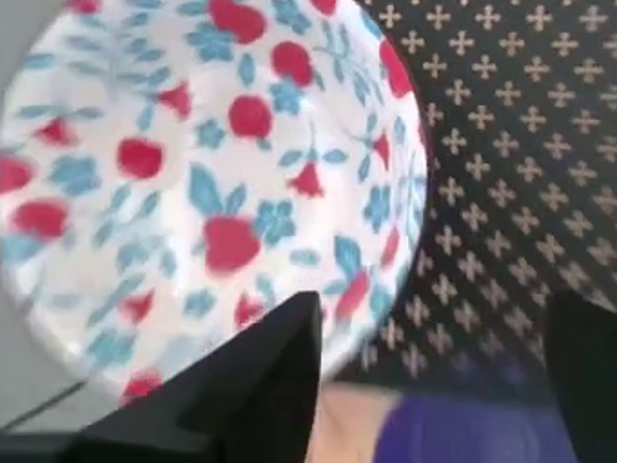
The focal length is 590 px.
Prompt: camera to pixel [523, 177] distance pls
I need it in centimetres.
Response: 17.4 centimetres

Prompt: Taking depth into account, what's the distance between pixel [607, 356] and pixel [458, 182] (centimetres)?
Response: 10.8 centimetres

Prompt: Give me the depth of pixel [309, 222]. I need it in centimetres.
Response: 19.1 centimetres

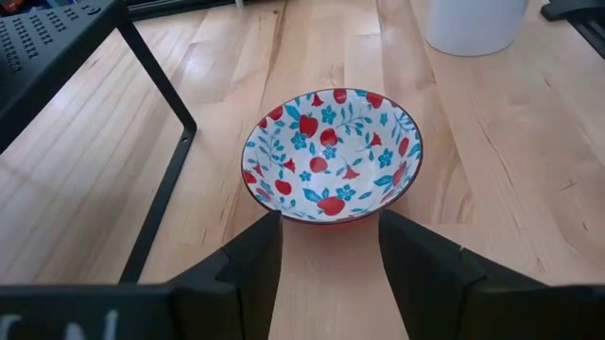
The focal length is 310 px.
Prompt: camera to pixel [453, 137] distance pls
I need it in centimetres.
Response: 26.0 centimetres

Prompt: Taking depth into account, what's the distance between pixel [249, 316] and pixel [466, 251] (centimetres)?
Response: 5.3 centimetres

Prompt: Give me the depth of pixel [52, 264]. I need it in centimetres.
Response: 25.5 centimetres

